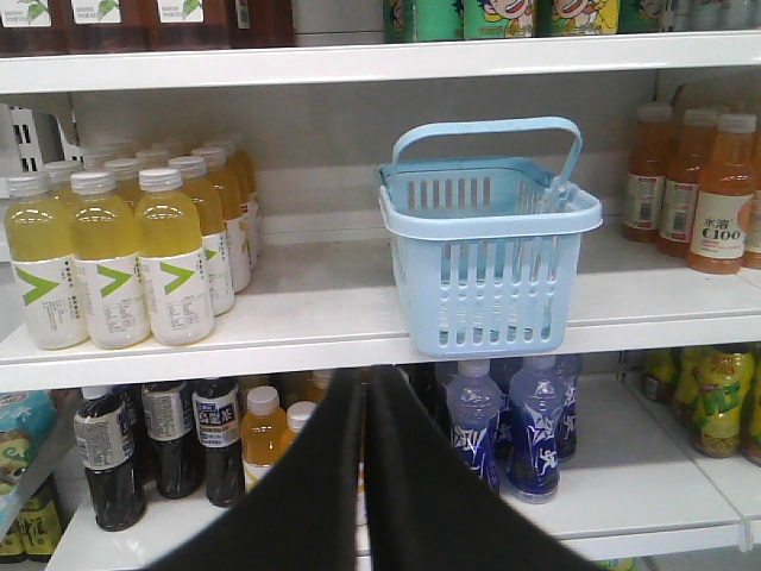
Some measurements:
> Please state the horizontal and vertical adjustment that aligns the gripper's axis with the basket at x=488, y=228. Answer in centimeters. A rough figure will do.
right: 11 / down: 9
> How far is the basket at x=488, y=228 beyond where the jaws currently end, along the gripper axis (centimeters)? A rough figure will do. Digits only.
38
